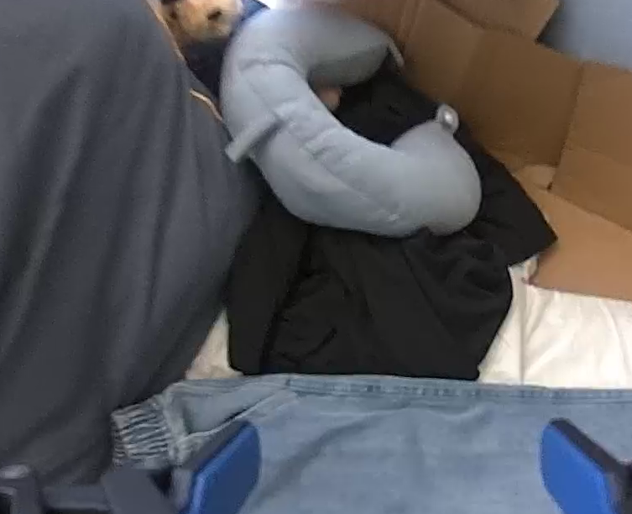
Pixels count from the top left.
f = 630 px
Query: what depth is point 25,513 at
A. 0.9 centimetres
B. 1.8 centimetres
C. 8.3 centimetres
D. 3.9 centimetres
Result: C.
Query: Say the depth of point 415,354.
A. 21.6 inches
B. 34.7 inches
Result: A.
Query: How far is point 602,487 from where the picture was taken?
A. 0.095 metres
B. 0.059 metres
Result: A.
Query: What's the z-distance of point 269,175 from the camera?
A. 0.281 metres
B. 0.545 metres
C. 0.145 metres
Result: B.
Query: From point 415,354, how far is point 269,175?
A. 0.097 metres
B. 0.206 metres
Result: B.
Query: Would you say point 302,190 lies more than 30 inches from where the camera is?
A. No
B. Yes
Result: A.
